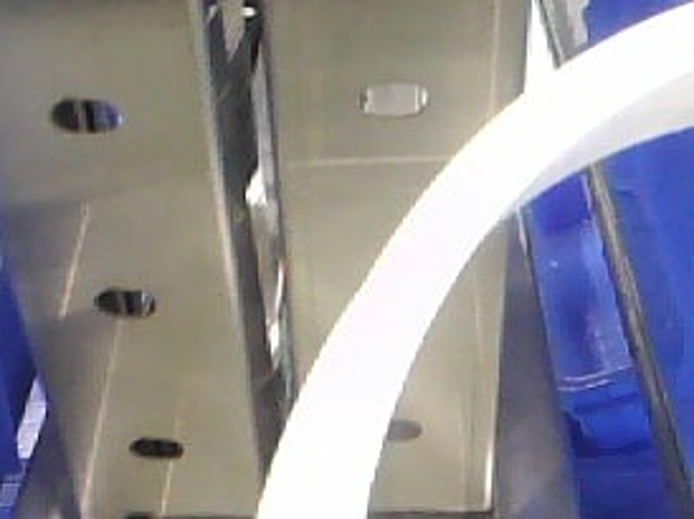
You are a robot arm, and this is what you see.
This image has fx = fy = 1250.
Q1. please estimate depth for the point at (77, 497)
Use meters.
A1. The point at (77, 497) sits about 0.327 meters away.

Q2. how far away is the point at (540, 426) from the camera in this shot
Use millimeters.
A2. 371 millimeters, roughly.

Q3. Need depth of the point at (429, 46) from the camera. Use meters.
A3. Around 0.231 meters.

